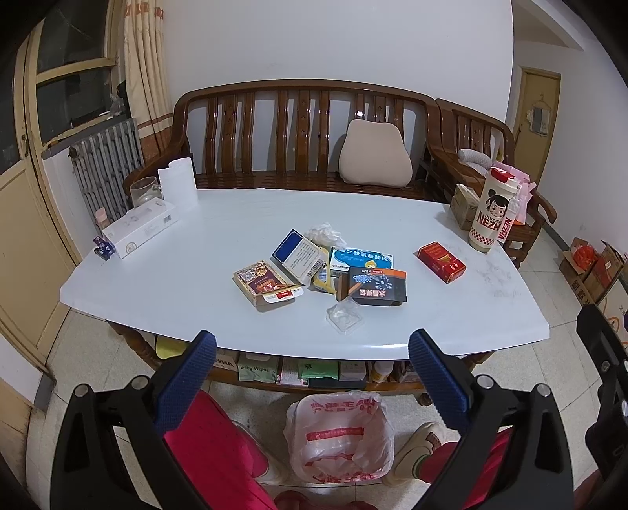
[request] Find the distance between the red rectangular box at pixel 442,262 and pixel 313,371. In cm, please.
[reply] 38.8 centimetres.
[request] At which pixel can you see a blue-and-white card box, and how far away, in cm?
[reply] 300,256, 38.2 centimetres
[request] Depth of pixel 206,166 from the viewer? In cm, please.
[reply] 136.6 centimetres.
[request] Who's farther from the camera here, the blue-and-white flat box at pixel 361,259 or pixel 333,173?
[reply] Pixel 333,173.
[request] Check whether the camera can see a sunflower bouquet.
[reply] No.
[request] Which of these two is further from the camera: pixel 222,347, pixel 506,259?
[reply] Pixel 506,259.
